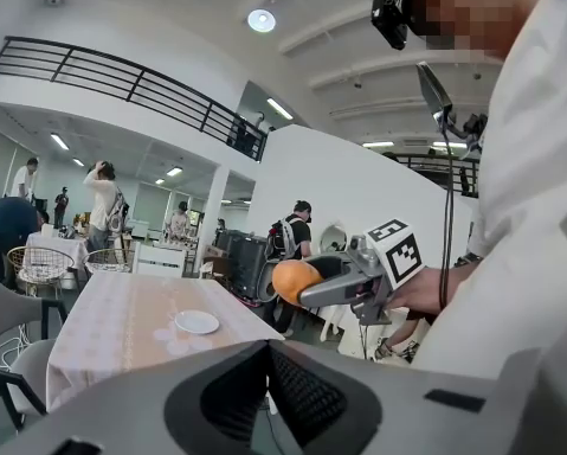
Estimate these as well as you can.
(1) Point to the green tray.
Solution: Not in this picture
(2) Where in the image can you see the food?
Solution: (297, 280)
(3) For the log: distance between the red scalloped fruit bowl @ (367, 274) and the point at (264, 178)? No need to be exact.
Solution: No red scalloped fruit bowl in view
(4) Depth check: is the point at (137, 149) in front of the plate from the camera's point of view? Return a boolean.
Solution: False
